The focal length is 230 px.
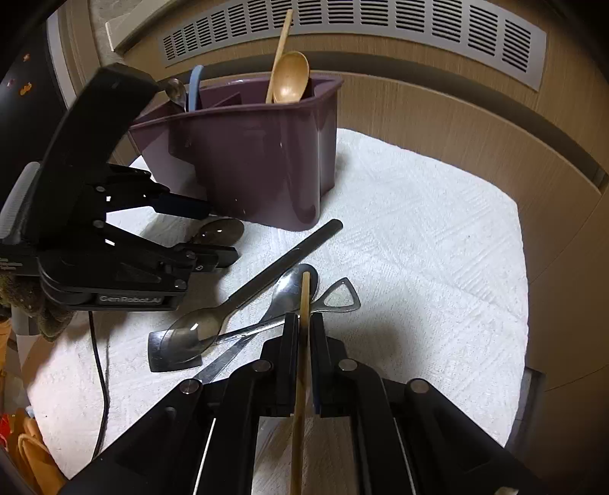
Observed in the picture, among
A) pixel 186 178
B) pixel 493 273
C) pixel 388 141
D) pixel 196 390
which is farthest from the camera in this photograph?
pixel 388 141

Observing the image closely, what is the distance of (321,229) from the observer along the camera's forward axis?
0.603 feet

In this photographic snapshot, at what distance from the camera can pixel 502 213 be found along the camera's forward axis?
0.178 metres

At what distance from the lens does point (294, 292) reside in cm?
15.4

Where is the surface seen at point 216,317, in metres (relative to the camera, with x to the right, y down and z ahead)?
(-0.058, 0.040, 0.146)

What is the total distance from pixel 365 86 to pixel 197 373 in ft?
1.035

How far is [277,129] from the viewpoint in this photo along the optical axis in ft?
0.379

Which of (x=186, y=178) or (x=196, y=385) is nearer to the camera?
(x=196, y=385)

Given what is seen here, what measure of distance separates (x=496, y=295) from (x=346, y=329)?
0.123 m

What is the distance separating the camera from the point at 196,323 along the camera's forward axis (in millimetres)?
143

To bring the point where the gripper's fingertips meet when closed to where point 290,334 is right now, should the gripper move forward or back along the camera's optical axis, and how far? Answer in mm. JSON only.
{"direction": "back", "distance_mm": 26}

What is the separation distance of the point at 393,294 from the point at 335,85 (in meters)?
0.148

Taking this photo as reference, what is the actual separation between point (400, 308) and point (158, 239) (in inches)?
8.59

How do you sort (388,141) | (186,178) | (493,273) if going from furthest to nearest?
(388,141) > (186,178) > (493,273)

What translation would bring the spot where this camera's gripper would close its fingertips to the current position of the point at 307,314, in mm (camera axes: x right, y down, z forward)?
(1, -5, 0)

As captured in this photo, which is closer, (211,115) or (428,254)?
(211,115)

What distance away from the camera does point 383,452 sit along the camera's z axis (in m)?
0.041

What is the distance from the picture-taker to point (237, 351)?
13.6cm

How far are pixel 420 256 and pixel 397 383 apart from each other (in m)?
0.114

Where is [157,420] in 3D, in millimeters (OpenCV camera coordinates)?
(-44, 48, 47)

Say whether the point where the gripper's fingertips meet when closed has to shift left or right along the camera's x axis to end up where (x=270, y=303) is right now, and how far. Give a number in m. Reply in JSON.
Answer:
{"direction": "left", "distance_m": 0.023}

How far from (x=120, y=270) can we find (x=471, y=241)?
248 millimetres

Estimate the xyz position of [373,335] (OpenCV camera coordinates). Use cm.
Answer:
(4.3, 4.8, 13.4)

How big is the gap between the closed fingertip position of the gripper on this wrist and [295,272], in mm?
43

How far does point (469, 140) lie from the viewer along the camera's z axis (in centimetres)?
18.6

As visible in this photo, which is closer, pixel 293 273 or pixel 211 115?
pixel 211 115

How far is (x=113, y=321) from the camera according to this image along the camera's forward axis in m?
0.151
